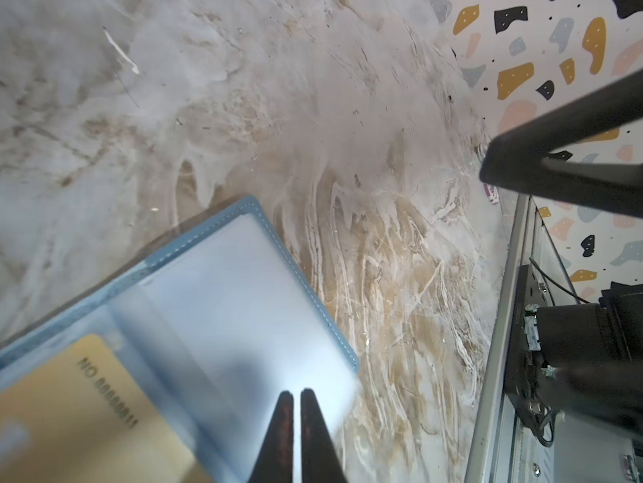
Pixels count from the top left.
The range offset of the surface at <494, 68> beyond the surface at <582, 354> is 21.3 cm.
Along the optical axis, the surface at <574, 430> is offset behind the surface at <372, 345> by 21.4 cm.
In this image, the depth of the surface at <335, 236> is roughly 16.9 cm.
Seen from the camera, the surface at <170, 354> lies at a depth of 9.0 cm.
